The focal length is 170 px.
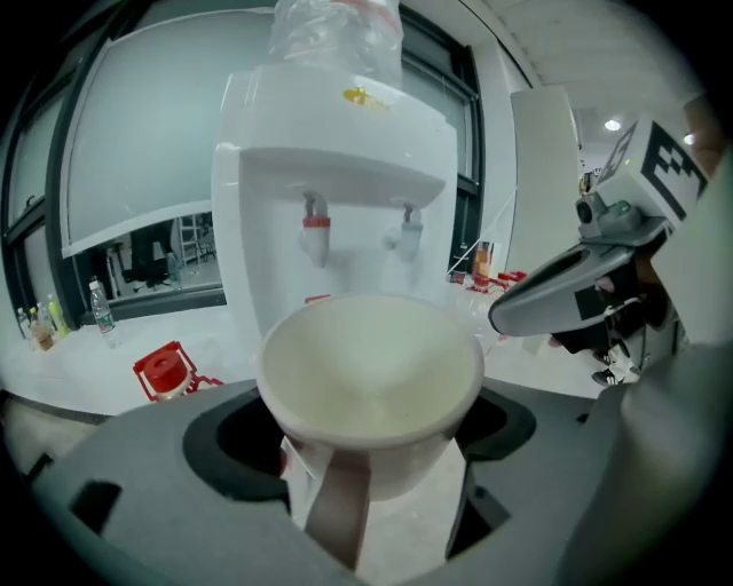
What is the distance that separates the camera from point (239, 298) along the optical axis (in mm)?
143

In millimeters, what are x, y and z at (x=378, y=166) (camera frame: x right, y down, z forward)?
(14, -136, 161)

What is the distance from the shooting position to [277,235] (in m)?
0.162

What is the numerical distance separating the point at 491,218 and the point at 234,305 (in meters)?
1.454

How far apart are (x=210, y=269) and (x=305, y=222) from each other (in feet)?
2.893

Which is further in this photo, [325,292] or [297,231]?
[325,292]

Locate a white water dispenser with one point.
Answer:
(333,196)

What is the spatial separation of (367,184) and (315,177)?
2.33 inches

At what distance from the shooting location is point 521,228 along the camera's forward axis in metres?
0.854

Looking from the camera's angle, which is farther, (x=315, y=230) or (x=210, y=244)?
(x=210, y=244)

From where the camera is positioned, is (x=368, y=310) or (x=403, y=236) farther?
(x=403, y=236)

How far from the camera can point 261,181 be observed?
13.0cm

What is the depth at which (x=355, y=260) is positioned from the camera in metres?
0.215

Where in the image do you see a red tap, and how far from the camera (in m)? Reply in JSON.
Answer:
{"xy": [315, 239], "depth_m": 0.142}

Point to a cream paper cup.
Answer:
[369,383]

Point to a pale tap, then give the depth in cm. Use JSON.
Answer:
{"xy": [403, 235], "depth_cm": 18.8}

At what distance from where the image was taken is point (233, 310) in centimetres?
14.3

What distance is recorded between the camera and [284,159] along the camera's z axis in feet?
0.409

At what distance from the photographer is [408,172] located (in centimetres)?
17.4

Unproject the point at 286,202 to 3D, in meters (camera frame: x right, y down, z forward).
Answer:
(-0.080, -0.092, 0.155)

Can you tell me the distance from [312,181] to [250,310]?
14.4 centimetres
